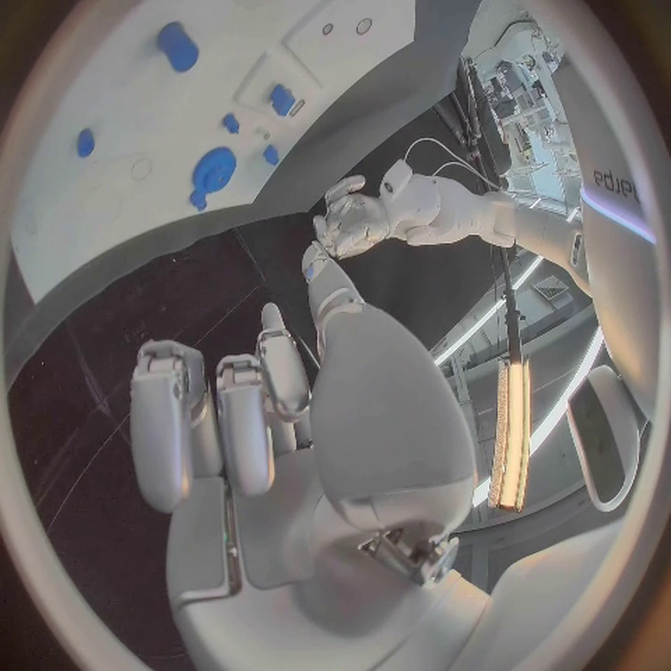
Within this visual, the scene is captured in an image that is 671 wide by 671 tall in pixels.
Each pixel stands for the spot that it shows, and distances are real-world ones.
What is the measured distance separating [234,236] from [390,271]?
2.765 ft

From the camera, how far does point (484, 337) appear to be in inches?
103.77

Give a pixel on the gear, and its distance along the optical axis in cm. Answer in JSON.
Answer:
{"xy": [214, 169], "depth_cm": 17.3}

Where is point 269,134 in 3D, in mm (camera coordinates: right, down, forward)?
(-80, -214, 190)

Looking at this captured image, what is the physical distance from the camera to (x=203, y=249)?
2.240 feet

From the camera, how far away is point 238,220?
1.239 feet

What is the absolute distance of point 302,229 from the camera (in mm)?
864

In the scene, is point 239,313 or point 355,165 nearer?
point 355,165

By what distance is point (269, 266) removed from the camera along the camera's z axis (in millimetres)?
913

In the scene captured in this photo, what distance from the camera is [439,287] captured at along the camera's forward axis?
3.503 ft

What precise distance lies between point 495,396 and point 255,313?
3.06m

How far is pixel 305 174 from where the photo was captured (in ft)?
1.37

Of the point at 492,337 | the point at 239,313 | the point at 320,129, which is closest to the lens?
the point at 320,129

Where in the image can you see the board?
(155, 197)

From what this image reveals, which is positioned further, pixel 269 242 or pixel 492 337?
pixel 492 337

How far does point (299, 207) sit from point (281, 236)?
26.1cm

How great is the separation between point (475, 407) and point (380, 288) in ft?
7.76

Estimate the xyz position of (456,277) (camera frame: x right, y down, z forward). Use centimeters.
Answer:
(84.0, -30.4, 105.4)

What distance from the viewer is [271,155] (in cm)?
23.7
